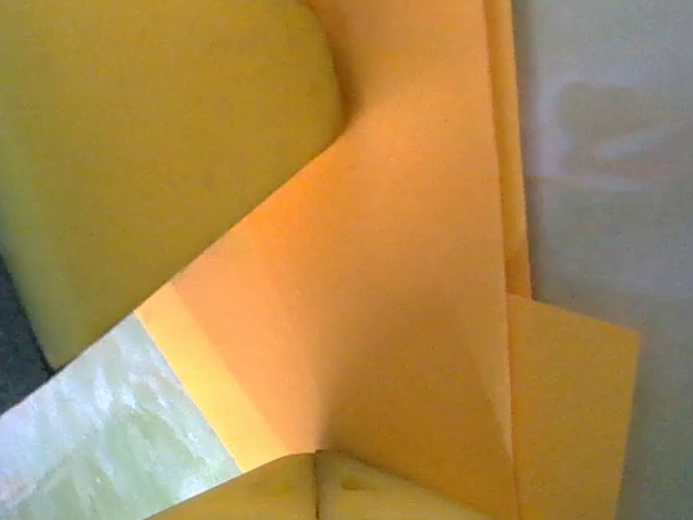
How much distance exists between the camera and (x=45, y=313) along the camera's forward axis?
0.148 ft

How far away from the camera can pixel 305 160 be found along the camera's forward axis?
62mm

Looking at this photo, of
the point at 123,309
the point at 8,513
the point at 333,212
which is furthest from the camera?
the point at 8,513

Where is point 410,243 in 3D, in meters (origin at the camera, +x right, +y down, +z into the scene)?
(0.007, -0.002, 0.069)

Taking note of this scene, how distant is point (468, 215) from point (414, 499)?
3.7 cm

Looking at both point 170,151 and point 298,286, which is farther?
point 298,286

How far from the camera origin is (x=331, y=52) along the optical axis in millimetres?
67

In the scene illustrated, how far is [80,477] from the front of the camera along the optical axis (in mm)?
182

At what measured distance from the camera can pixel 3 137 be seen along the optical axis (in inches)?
1.62

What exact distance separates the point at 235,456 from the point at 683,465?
7.8 centimetres

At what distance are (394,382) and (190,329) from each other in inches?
1.80

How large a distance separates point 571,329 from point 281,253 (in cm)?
4.0

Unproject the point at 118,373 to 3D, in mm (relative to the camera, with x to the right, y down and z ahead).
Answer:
(-54, 27, 138)

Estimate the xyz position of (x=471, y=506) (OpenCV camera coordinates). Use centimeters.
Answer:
(1.6, 3.1, 7.7)

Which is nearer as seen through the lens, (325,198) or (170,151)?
(170,151)

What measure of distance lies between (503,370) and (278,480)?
0.115ft

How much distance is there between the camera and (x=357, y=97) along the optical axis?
0.067 meters

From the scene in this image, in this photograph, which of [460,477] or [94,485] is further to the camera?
[94,485]

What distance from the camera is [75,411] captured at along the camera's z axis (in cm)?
16.6

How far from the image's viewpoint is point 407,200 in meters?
0.068

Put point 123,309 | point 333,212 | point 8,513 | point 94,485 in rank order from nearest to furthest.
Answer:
point 123,309 → point 333,212 → point 94,485 → point 8,513

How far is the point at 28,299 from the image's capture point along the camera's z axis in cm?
4.4
